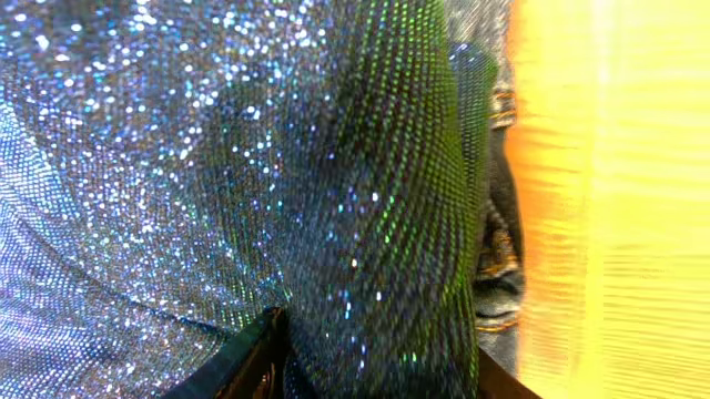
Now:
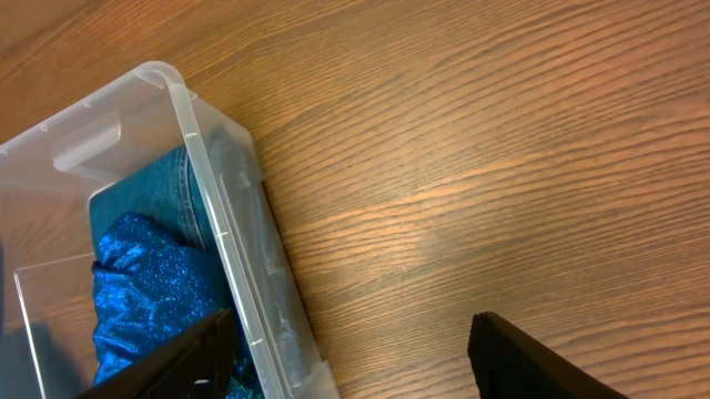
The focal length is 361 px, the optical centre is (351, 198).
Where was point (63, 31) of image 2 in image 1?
out of view
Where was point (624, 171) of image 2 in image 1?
out of view
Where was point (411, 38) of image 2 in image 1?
out of view
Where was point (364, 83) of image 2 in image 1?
out of view
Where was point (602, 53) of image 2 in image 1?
out of view
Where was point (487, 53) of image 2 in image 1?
out of view
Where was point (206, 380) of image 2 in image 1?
on the gripper
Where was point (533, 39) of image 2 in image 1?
out of view
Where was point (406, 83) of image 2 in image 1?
out of view
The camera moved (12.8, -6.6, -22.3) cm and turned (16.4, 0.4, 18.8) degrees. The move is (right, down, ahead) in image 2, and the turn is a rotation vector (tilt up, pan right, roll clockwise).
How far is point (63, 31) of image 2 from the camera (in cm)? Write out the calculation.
Same point in image 1: out of view, so can't triangulate
Depth ≈ 49.5 cm
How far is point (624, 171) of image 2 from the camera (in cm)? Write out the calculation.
Same point in image 1: out of view, so can't triangulate
Depth ≈ 31.5 cm
